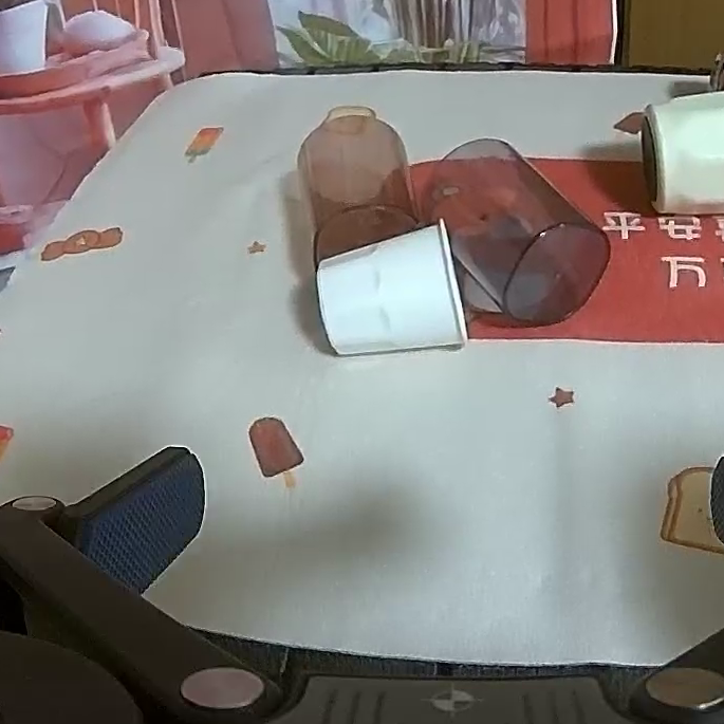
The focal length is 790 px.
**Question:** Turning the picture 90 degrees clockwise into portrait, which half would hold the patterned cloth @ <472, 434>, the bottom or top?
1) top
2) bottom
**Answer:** 2)

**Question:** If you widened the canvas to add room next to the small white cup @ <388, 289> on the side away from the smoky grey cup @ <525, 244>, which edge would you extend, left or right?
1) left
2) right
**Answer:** 1)

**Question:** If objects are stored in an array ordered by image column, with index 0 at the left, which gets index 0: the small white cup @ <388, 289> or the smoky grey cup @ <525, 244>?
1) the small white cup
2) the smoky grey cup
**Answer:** 1)

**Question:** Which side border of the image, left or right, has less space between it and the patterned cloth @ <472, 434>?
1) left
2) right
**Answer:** 2)

